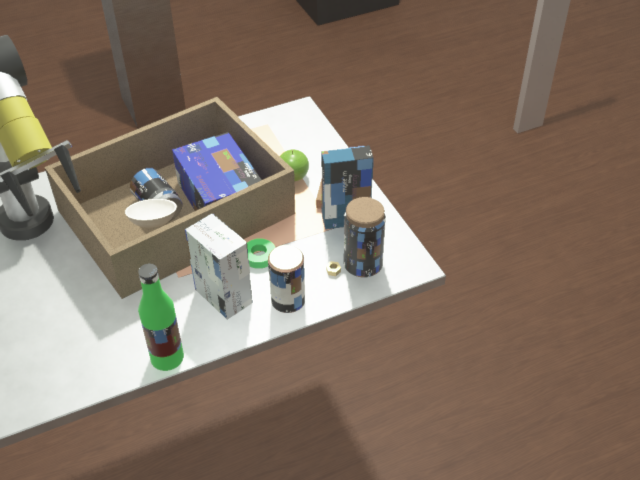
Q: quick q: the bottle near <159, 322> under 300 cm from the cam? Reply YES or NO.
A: YES
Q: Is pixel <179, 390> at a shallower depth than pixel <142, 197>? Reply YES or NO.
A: NO
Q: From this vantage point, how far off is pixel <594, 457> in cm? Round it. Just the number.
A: 232
